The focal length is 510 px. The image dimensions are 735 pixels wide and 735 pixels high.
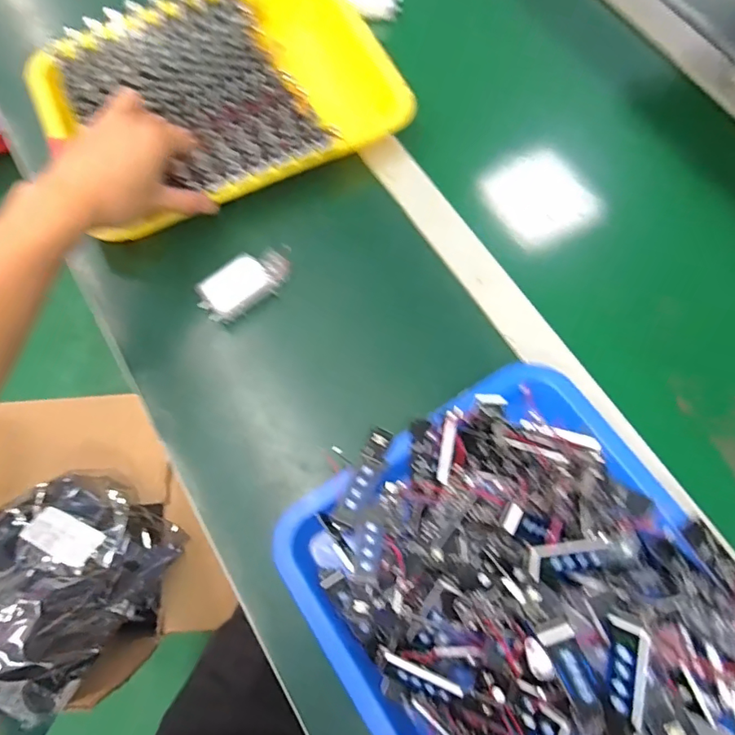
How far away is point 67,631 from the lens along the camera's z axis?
504mm

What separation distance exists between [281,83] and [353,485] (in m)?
0.419

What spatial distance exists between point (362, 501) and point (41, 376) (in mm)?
1079

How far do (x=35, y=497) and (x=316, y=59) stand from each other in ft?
2.019

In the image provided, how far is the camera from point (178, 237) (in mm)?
514

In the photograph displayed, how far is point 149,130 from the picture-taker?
39.4 cm

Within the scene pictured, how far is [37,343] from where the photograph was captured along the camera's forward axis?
109.7cm

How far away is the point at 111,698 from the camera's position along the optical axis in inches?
31.06

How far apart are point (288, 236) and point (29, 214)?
0.256 m

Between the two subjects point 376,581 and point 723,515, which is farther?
point 723,515

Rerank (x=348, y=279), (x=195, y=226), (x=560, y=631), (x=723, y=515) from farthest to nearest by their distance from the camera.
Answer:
1. (x=723, y=515)
2. (x=348, y=279)
3. (x=195, y=226)
4. (x=560, y=631)

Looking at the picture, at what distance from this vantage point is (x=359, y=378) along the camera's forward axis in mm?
630

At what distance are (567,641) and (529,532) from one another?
0.084m

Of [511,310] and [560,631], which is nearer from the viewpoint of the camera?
[560,631]

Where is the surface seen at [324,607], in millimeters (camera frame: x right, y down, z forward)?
(-31, 174, 349)

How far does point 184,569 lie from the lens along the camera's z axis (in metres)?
0.673

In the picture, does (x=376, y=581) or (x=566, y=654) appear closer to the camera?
(x=566, y=654)

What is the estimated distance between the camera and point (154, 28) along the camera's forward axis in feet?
1.701

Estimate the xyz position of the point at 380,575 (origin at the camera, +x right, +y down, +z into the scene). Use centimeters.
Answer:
(0.8, 14.2, 33.4)

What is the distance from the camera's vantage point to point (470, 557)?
33.6 cm

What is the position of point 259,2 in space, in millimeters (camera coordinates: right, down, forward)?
(-125, -403, 628)

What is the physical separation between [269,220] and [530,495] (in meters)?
0.380

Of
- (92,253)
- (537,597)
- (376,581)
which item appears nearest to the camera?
(537,597)
